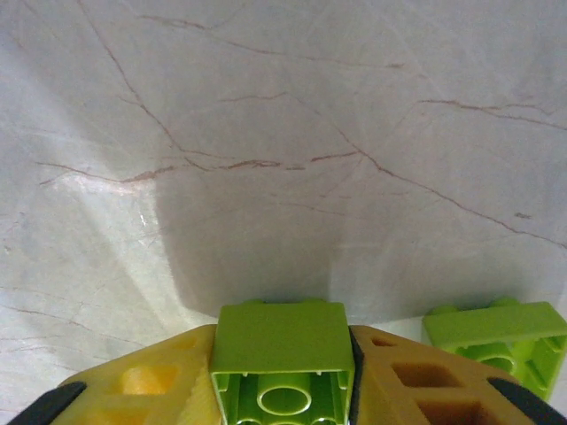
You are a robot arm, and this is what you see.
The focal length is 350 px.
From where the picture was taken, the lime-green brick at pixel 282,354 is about eight centimetres away.
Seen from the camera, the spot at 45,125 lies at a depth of seven centimetres.
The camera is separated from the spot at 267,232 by eight centimetres.
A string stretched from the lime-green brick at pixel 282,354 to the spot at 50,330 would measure seven centimetres.
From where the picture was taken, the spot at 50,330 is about ten centimetres away.
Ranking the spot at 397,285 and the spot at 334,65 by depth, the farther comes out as the spot at 397,285.
